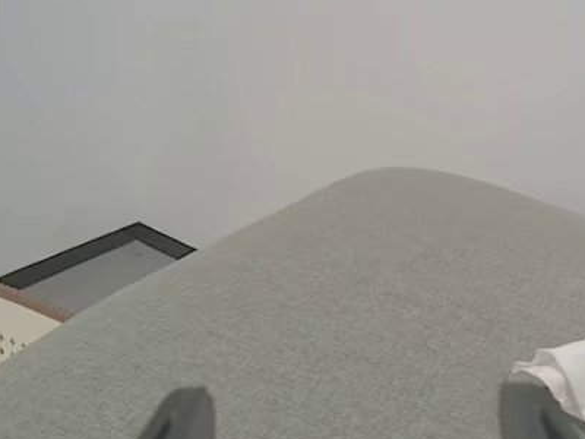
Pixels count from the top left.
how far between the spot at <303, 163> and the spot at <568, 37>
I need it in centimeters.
Somewhere around 35.7 centimeters.
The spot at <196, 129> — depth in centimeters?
Maybe 99.1 centimeters.
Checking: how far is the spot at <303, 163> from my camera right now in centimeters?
It's roughly 91.9 centimeters from the lens.
